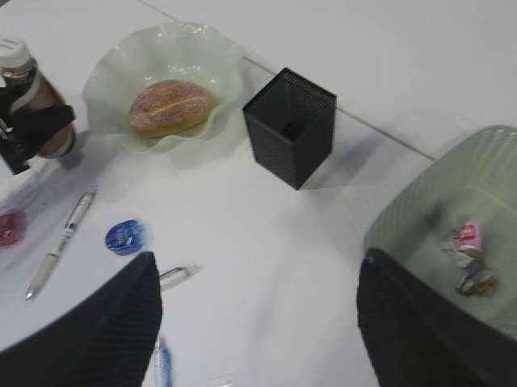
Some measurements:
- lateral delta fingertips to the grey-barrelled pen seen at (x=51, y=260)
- 0.239 meters left
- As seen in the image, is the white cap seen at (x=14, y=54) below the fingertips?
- no
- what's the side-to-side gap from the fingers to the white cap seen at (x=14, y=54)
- 0.241 meters left
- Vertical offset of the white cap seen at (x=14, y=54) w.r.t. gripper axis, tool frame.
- 0.020 meters up
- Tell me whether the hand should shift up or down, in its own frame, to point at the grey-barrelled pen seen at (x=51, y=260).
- down
